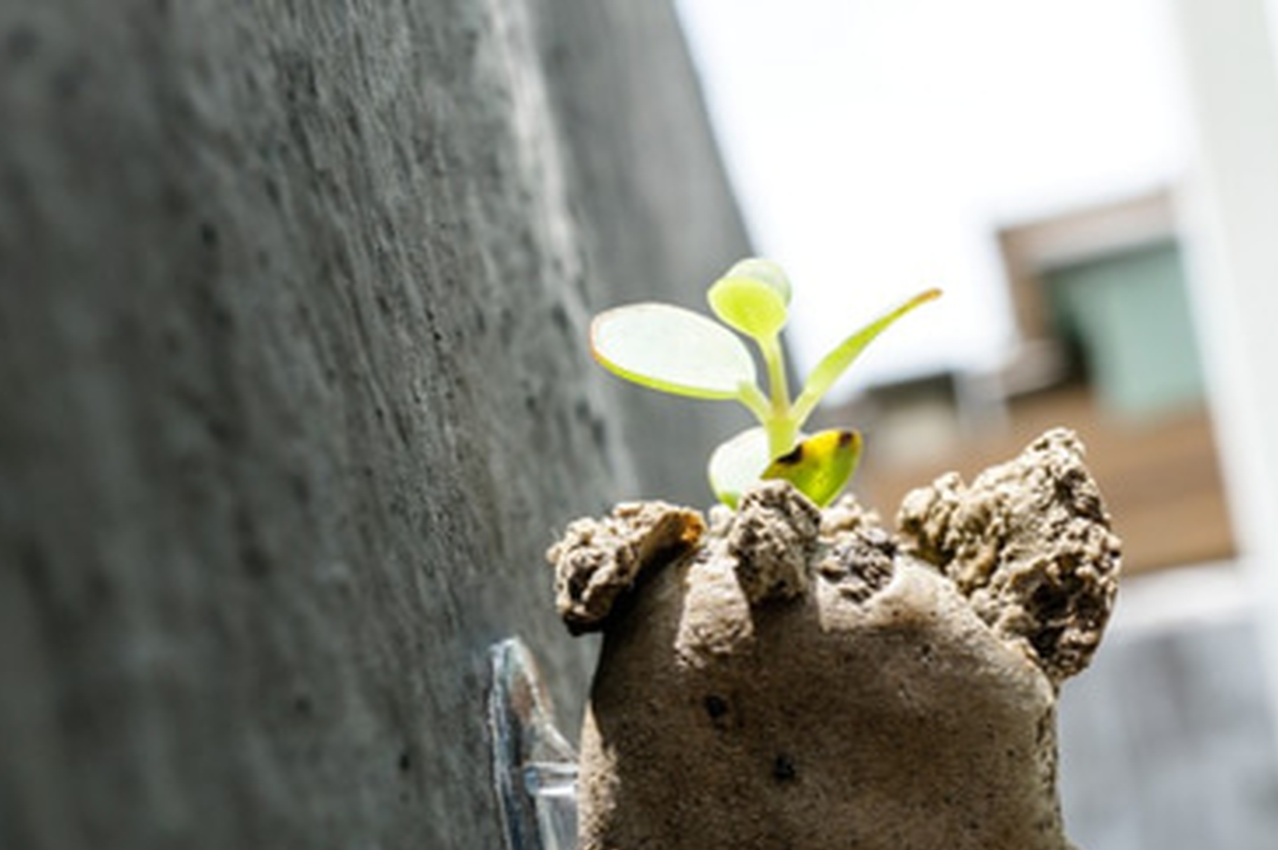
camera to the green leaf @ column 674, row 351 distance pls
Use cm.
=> Depth: 28.8 centimeters.
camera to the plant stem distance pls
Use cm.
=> Depth: 30.0 centimeters.
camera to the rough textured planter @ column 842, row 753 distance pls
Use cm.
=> Depth: 27.5 centimeters.
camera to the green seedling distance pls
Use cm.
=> Depth: 29.1 centimeters.
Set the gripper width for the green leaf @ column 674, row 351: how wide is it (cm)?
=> Roughly 0.8 centimeters.
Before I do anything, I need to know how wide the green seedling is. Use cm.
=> About 2.5 centimeters.
